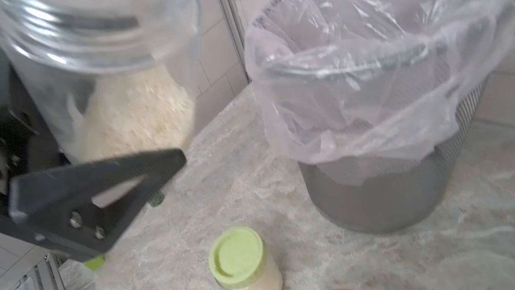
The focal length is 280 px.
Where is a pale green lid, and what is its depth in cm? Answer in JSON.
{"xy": [239, 251], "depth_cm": 37.9}
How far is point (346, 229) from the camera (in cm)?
45.2
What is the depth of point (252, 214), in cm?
54.4
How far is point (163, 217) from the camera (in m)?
0.631
